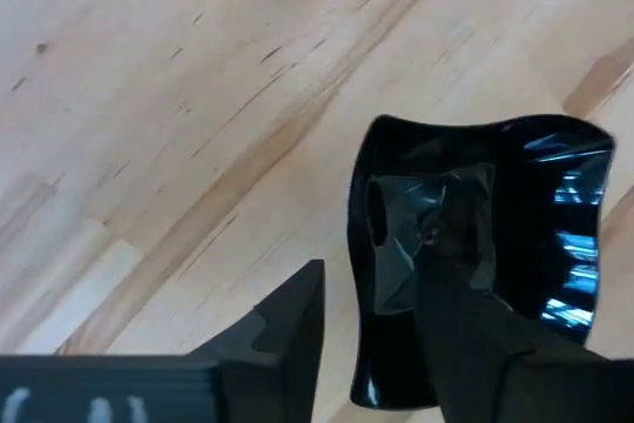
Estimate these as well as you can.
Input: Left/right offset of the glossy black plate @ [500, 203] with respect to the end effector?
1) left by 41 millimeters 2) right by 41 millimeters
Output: 2) right by 41 millimeters
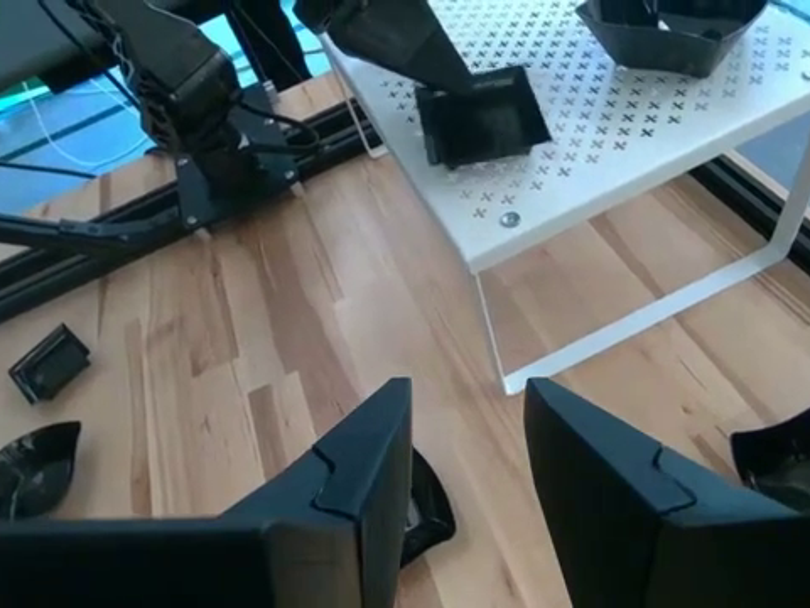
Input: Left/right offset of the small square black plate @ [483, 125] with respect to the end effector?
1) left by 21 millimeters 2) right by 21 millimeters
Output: 2) right by 21 millimeters
